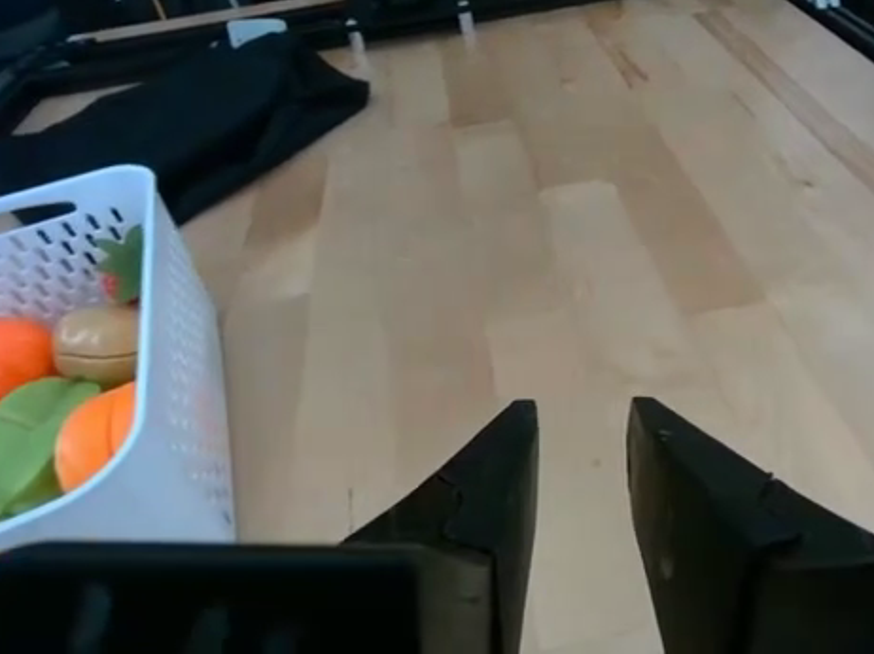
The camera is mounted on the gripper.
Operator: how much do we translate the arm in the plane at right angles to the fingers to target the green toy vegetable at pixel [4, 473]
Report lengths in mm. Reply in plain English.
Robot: You'd go 197 mm left and 69 mm down.
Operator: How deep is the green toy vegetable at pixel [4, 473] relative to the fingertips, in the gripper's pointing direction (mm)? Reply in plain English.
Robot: 86 mm along the approach axis.
